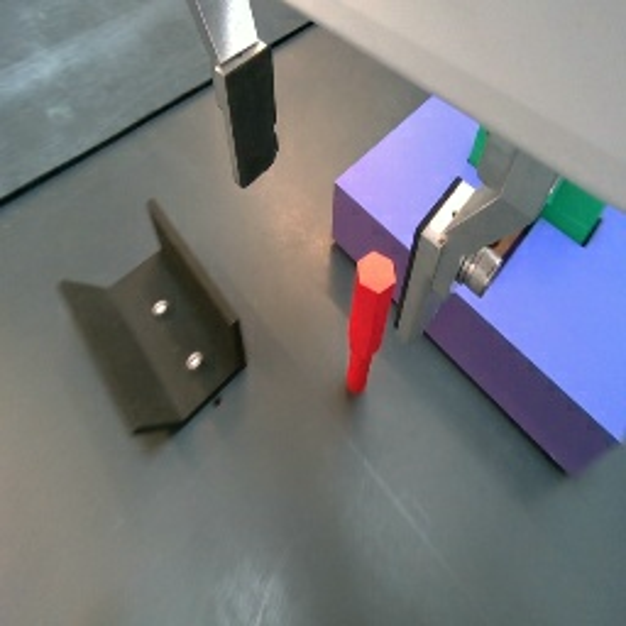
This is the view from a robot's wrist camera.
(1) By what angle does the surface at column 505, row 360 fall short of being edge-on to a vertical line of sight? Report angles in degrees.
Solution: 1
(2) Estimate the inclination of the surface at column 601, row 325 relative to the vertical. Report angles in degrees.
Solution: 90
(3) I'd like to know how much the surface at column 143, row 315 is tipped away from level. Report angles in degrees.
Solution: 1
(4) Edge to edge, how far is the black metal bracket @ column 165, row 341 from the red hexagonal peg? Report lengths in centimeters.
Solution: 7.4
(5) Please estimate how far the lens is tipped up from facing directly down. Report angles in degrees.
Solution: 35
